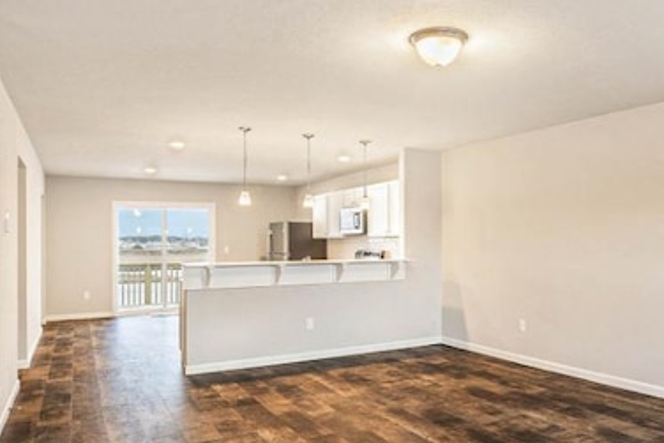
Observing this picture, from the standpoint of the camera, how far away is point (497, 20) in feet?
9.54

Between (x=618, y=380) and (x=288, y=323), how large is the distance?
329cm

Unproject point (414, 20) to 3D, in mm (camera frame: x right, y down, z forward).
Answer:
(440, -1054, 2942)

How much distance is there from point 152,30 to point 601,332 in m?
4.30

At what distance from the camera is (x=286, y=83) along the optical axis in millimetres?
4141

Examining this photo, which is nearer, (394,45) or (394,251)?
(394,45)

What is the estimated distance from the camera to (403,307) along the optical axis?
6.59m

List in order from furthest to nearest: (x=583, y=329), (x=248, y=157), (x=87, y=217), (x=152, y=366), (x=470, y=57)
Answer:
(x=87, y=217), (x=248, y=157), (x=152, y=366), (x=583, y=329), (x=470, y=57)

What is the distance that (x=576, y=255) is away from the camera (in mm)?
5062

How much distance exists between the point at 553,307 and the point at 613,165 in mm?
1487

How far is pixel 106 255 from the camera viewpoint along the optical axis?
977 cm

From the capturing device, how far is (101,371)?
5.67 meters

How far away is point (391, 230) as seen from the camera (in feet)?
24.9

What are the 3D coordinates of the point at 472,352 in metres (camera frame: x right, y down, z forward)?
(1.63, 1.51, 6.21)

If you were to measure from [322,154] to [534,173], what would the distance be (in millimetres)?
2804

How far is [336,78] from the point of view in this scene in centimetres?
398

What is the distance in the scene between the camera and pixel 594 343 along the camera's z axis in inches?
191

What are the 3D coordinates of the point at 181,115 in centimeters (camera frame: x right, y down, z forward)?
(-134, -94, 520)

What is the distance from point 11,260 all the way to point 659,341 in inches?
213

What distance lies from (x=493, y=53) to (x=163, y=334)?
6040 mm

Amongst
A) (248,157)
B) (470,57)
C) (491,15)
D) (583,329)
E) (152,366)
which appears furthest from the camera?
(248,157)

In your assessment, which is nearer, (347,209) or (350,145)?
(350,145)

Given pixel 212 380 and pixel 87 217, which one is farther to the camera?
pixel 87 217
